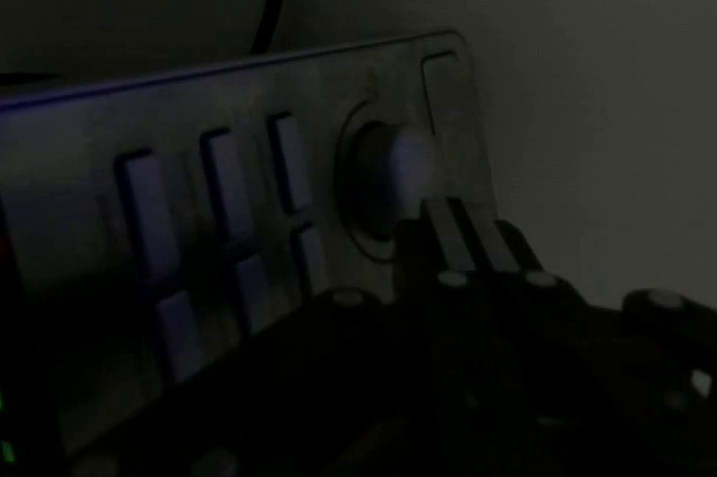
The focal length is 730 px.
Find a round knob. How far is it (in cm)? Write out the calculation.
Pixel: (393, 160)
Edges: (385, 239), (400, 126)
Span in the image = sqrt((400 - 385)**2 + (239 - 126)**2) = 114 px
Actual span ~ 3.2 cm
Depth = focal length * actual span / span in the image = 730 * 3.2 / 114 = 20.5 cm
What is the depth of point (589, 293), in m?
0.269
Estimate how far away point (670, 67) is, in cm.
23.9
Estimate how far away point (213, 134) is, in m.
0.156
